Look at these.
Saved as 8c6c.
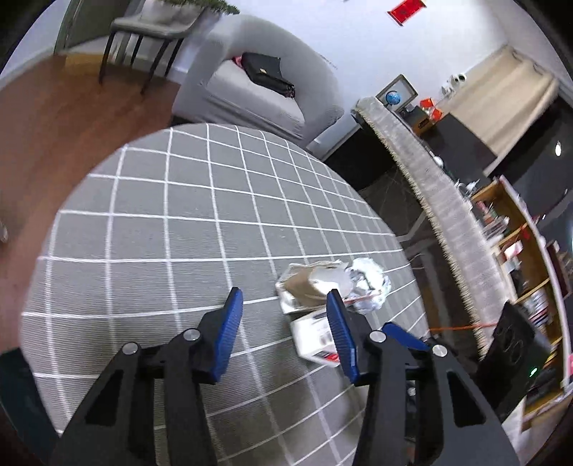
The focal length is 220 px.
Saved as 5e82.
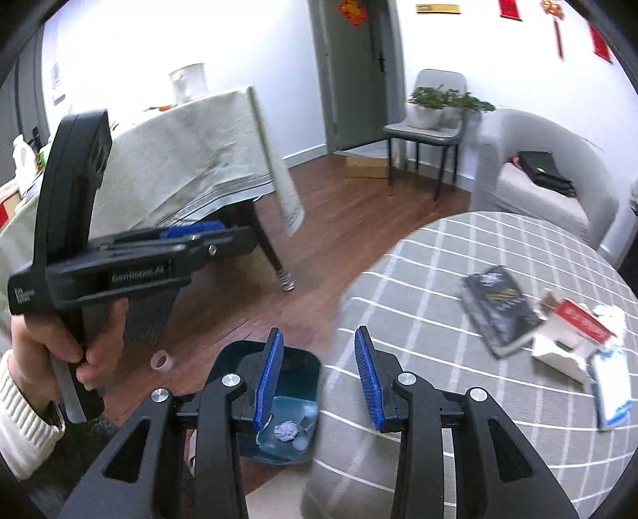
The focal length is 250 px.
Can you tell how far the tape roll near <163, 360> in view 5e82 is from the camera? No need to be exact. Depth: 29 inches.
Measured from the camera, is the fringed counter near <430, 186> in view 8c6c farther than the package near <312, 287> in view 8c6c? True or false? true
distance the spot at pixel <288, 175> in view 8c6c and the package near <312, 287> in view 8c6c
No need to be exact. Roughly 6 inches in a straight line.
